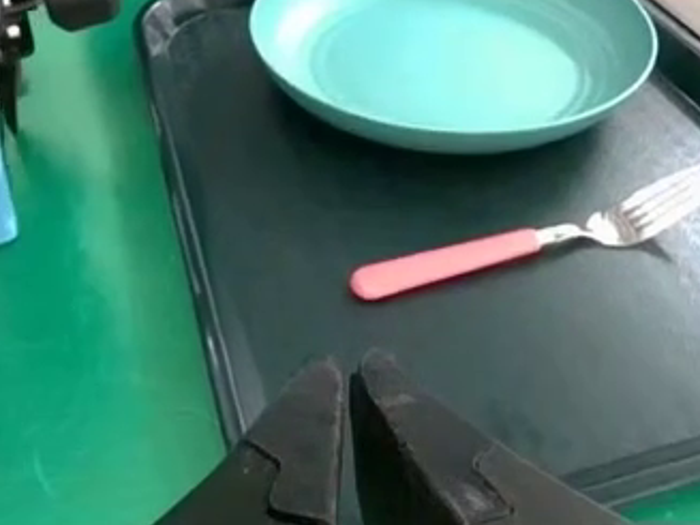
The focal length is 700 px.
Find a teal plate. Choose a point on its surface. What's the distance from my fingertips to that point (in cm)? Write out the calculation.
Where the fingertips would meet: pixel (361, 392), depth ~ 10.9 cm
Teal plate: pixel (459, 43), depth ~ 47.6 cm
Forward = object depth - fingertip depth = 47.6 - 10.9 = 36.7 cm
Right of the fingertips ~ 10.3 cm
Down from the fingertips ~ -17.6 cm
Distance = sqrt(forward**2 + right**2 + down**2) = sqrt(36.7**2 + 10.3**2 + (-17.6)**2) = 42.0 cm
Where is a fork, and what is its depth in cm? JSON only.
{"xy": [621, 226], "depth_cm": 36.5}
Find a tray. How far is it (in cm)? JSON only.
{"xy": [660, 363], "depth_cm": 31.0}
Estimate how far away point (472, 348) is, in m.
0.320
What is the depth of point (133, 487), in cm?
28.4
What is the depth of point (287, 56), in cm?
45.2
